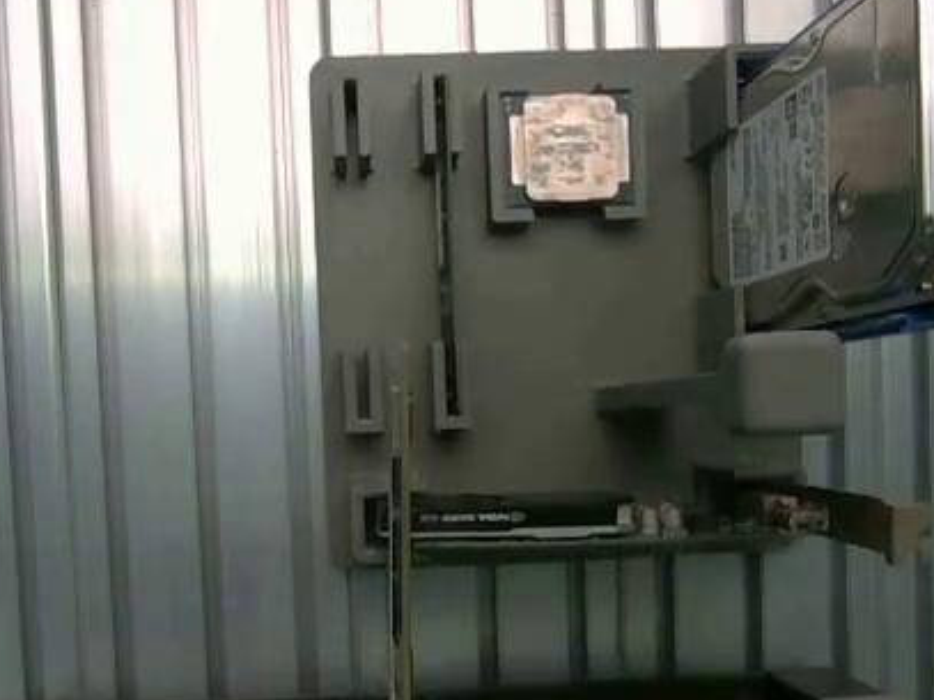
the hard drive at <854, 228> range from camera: 27.9cm
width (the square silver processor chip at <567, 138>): 4.8cm
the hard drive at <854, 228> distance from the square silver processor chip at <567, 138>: 12.9cm
